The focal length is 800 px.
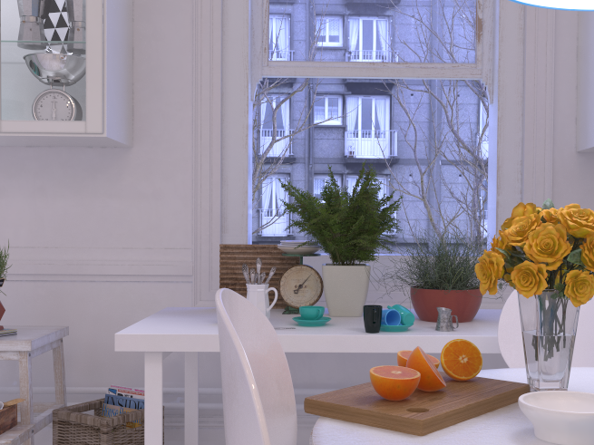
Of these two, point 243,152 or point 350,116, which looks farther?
point 350,116

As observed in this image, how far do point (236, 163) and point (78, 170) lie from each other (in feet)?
2.07

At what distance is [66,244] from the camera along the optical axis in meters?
3.30

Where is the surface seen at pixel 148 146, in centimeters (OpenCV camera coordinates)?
(-60, -31, 329)

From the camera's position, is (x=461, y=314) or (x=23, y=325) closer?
(x=461, y=314)

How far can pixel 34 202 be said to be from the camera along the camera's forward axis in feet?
10.9

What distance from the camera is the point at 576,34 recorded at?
3.23 m

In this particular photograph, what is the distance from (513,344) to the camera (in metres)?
2.05

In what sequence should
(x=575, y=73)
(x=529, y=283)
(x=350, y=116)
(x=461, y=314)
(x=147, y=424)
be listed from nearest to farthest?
1. (x=529, y=283)
2. (x=147, y=424)
3. (x=461, y=314)
4. (x=575, y=73)
5. (x=350, y=116)

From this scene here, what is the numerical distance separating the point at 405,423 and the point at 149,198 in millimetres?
2314

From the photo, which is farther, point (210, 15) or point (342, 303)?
point (210, 15)

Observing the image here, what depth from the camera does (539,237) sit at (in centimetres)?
131

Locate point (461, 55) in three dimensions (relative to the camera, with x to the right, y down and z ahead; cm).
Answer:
(69, -71, 340)

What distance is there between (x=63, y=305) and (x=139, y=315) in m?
0.31

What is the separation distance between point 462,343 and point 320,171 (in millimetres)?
5229

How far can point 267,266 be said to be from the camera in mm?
2956

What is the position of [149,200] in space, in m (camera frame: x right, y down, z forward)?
(-0.60, -0.09, 3.29)

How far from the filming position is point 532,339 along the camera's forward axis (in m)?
1.36

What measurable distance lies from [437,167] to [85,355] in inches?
156

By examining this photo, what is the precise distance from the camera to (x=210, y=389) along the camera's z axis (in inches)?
127

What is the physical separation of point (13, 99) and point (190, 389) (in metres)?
1.21

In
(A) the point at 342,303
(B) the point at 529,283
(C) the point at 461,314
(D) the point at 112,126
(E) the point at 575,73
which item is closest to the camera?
(B) the point at 529,283

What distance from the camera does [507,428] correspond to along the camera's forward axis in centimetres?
116
